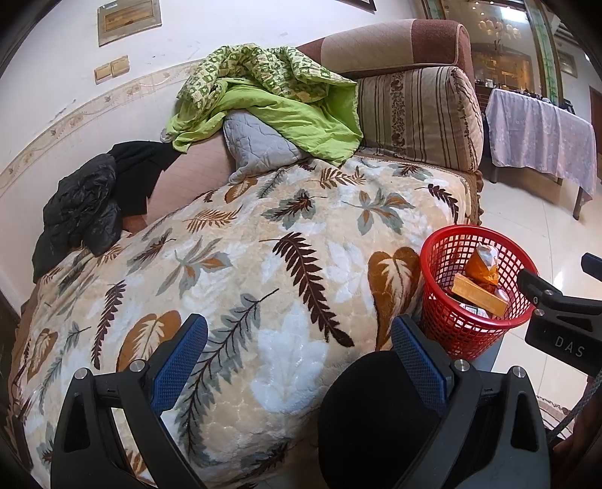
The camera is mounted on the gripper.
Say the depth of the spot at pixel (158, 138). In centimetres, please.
81.3

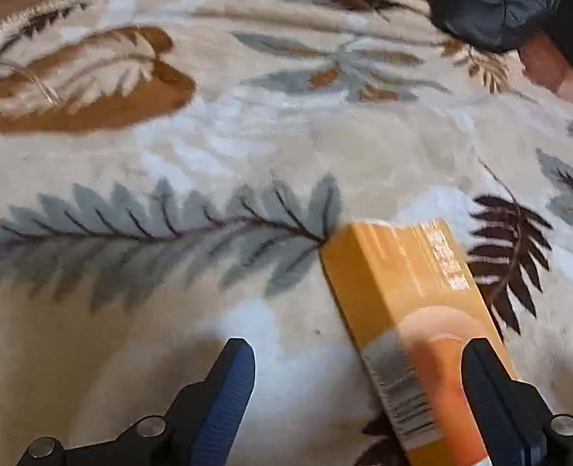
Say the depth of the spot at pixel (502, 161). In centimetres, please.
25.9

